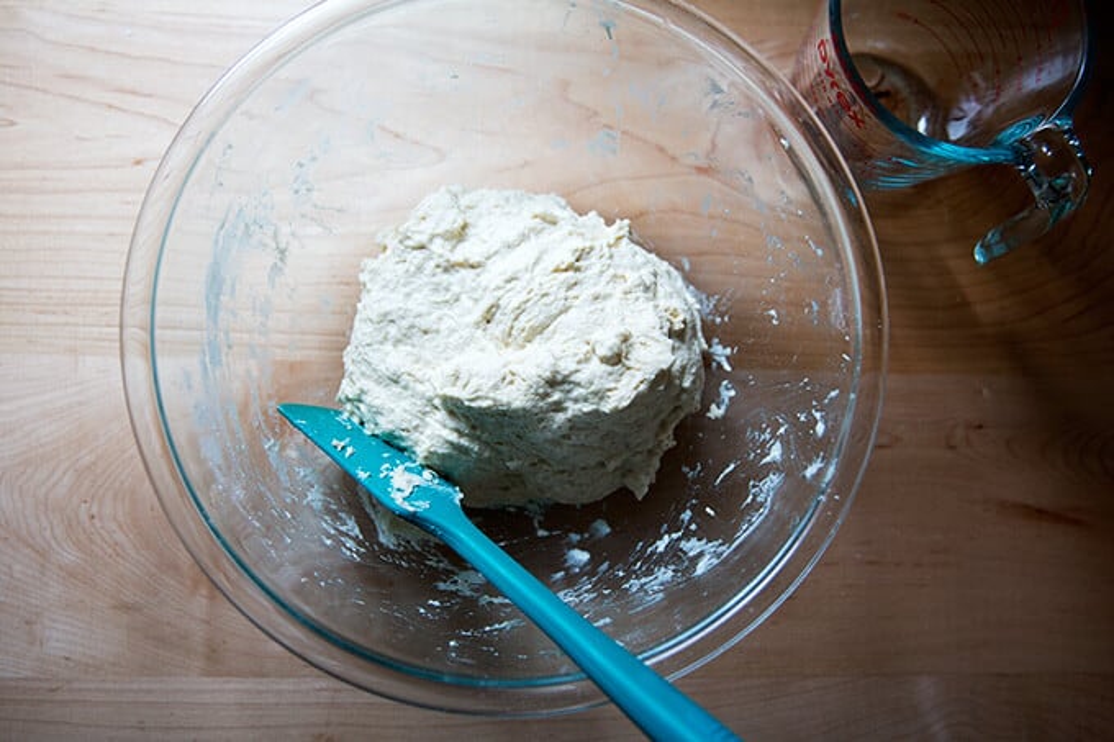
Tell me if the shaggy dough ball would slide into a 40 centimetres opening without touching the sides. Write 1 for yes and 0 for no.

1

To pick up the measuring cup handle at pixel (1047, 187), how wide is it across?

2.9 centimetres

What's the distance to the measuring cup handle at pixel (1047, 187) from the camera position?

38.2 centimetres

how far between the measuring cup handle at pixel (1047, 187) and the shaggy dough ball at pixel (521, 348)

22.9 centimetres

